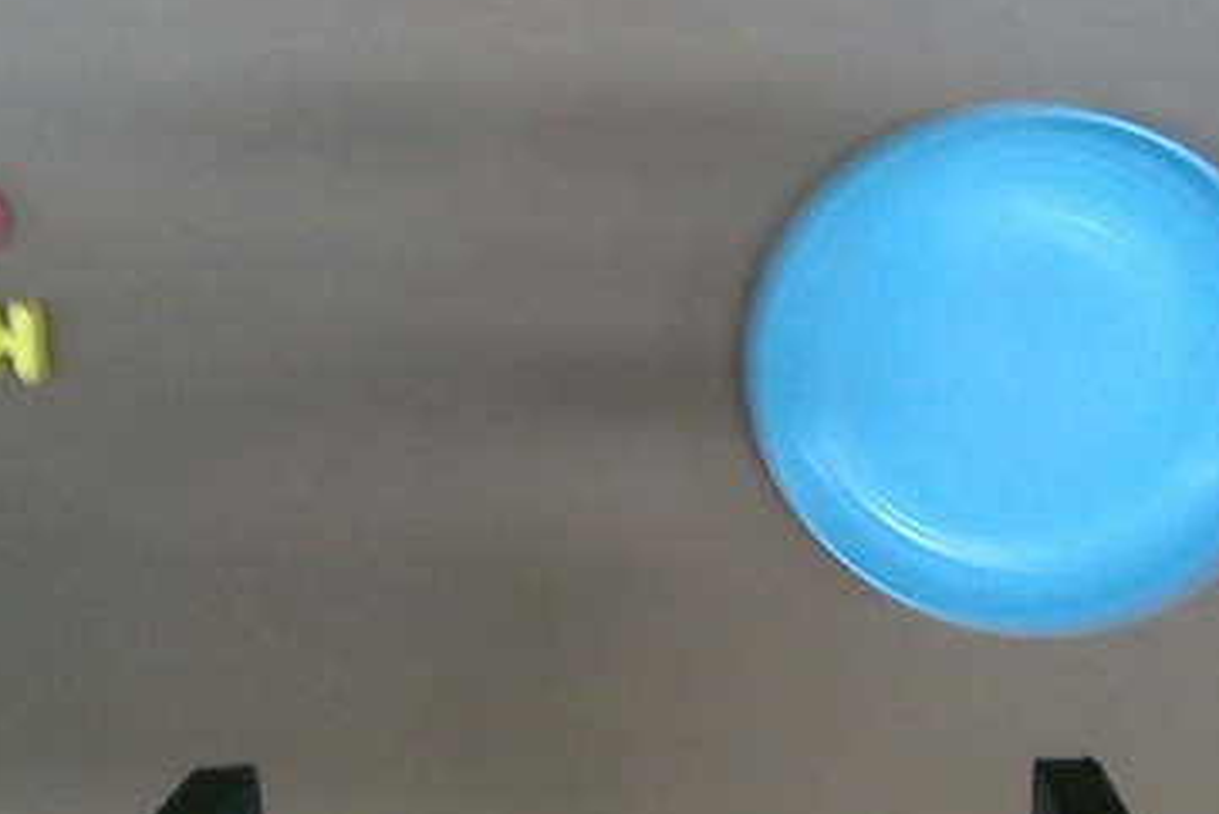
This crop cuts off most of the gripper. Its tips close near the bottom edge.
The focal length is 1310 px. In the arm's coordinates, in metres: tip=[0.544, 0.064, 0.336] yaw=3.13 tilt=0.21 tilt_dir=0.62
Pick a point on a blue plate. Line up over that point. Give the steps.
Blue plate: pixel (1034, 346)
Going straight down, the gripper lands at: (847, 253)
Offset right in the image ≈ 0.069 m
Offset up in the image ≈ -0.036 m
Image right, in the arm's axes = (cos(yaw), sin(yaw)) = (cos(3.13), sin(3.13)) = (-1.000, 0.012)
Image up, in the arm's axes = (-sin(yaw), cos(yaw)) = (-0.012, -1.000)
Move = offset right × image right + offset up × image up = 0.069 × (-1.000, 0.012) + (-0.036) × (-0.012, -1.000) = (-0.069, 0.037) m
Target = tip + move = (0.544, 0.064) + (-0.069, 0.037) = (0.475, 0.101) m
Length of the move = √((-0.069)² + 0.037²) = 0.078 m
Lined up before moving (within 0.02 m)? 0.078 ≥ 0.02, so no
